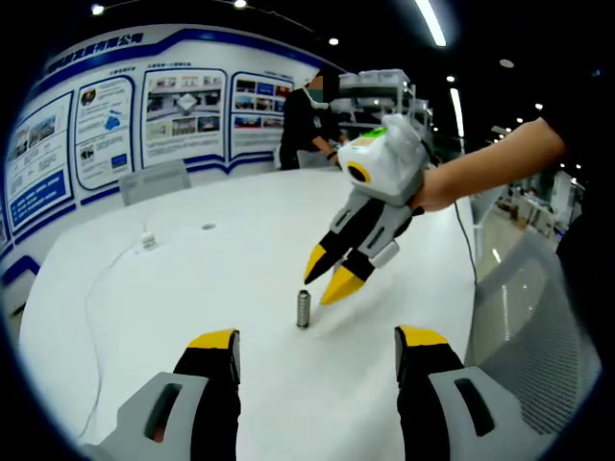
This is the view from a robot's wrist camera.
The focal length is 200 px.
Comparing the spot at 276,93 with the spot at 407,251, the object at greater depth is the spot at 276,93.
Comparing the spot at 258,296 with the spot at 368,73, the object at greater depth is the spot at 368,73.
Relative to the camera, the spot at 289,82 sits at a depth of 220 cm.
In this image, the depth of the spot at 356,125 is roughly 216 cm.
